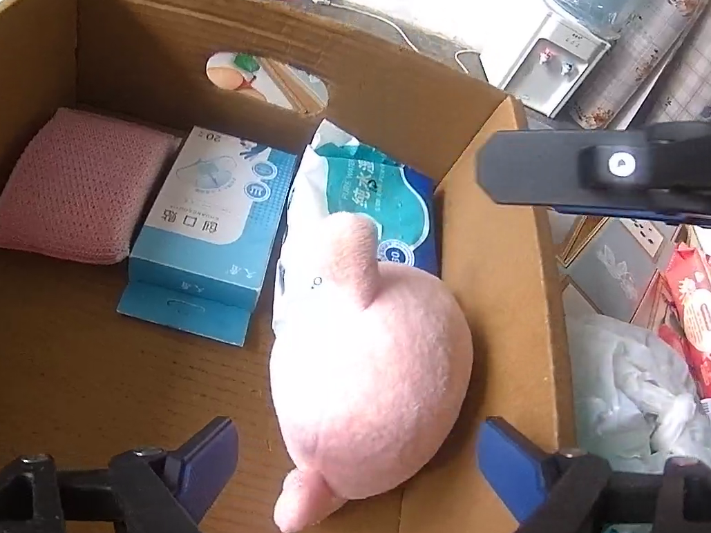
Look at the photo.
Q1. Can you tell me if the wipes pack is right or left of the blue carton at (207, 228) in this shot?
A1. right

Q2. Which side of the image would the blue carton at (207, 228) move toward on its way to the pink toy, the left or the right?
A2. right

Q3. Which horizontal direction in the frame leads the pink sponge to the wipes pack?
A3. right

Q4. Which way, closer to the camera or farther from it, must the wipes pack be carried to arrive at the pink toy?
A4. closer

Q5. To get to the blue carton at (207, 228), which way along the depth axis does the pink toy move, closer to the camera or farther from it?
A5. farther

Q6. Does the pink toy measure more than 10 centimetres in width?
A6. no

